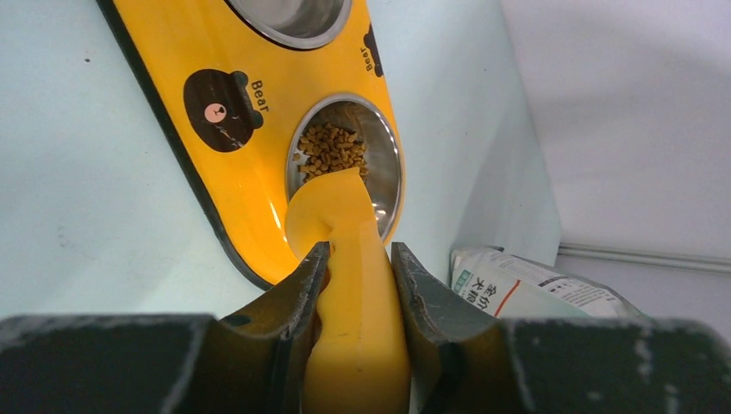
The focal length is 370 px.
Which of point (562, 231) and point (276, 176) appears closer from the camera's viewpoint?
point (276, 176)

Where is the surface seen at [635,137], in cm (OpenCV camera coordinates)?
(52.0, -13.6, 71.4)

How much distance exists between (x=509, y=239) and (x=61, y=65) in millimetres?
687

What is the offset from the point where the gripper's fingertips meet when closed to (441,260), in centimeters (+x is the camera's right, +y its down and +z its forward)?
(10.4, 5.6, 37.0)

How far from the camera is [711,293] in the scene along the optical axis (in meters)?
0.832

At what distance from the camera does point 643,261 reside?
935 millimetres

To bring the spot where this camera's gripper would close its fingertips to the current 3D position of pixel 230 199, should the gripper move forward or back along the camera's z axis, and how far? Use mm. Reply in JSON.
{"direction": "forward", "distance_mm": 106}

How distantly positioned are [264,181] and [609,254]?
40.78 inches

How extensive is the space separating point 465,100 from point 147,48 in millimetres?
436

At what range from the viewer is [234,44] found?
22.6cm

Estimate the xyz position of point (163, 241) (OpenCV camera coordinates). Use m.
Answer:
(-0.134, 0.022, 0.241)

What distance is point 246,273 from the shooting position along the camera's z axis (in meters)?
0.284

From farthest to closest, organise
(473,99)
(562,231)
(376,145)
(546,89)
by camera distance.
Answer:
(562,231) → (546,89) → (473,99) → (376,145)

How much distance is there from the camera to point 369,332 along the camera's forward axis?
0.089 metres

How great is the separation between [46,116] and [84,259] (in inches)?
3.14

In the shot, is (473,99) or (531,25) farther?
(531,25)

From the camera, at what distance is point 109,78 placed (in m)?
0.214

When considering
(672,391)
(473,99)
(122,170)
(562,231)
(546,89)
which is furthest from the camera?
(562,231)

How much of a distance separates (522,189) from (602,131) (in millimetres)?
194

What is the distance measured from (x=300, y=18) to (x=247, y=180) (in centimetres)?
14.3

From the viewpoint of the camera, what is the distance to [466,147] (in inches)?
22.05

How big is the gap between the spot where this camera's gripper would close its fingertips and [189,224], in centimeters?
16.0

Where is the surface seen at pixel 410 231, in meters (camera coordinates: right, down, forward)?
(0.052, 0.030, 0.458)

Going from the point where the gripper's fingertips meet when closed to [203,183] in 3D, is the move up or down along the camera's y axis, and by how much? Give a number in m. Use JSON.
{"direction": "up", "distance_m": 0.036}

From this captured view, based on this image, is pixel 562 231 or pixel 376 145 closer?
pixel 376 145

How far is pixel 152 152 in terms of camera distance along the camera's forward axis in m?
0.233

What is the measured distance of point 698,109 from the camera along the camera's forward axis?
0.626 meters
